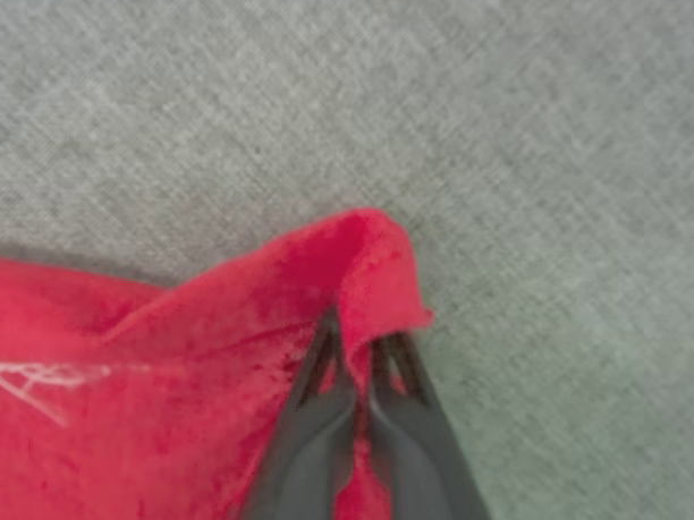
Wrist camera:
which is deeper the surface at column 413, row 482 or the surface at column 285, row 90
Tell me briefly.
The surface at column 285, row 90 is deeper.
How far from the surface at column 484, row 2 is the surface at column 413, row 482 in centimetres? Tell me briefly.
roughly 7.5 centimeters
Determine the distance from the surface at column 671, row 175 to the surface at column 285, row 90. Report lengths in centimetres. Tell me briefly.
About 7.0 centimeters, straight-line.
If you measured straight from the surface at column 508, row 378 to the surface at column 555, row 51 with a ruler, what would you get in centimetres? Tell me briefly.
Looks like 5.8 centimeters.
